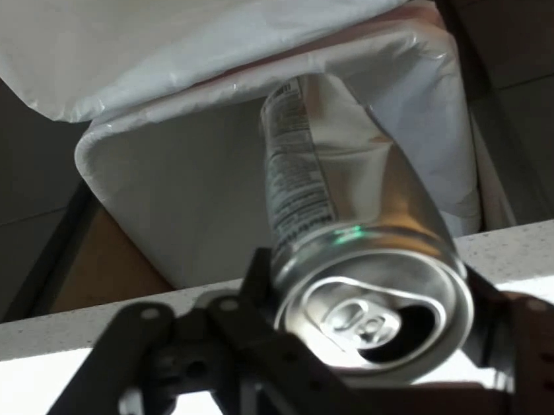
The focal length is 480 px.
Question: i need the depth for the rubbish bin at (183, 191)
Answer: Estimated at 58.3 centimeters.

Question: the spot at (28, 285) vs the spot at (137, 206), which is further away
Answer: Probably the spot at (137, 206).

Question: Now find how far the rubbish bin at (183, 191) is from the spot at (268, 266).
Answer: 45.4 centimeters

Question: How much distance separates the camera from the spot at (268, 266)?
Answer: The camera is 14.4 centimeters from the spot at (268, 266).

